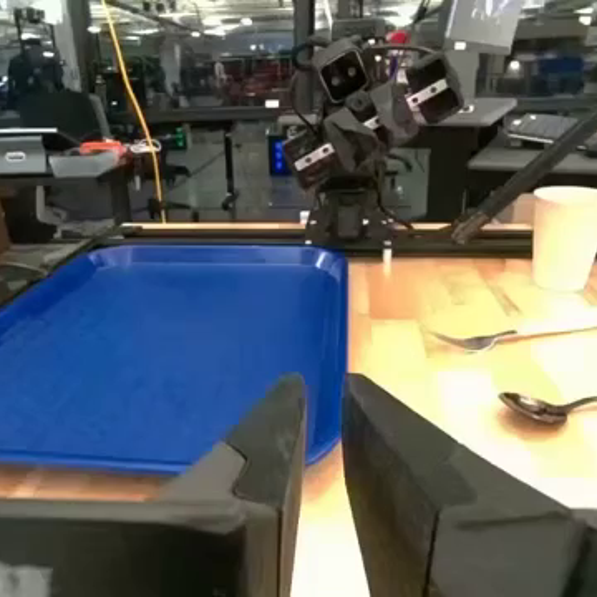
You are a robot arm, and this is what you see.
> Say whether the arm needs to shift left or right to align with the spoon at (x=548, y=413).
Hmm, right.
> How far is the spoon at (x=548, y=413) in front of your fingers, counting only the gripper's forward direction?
Roughly 9.3 inches ahead of the tips.
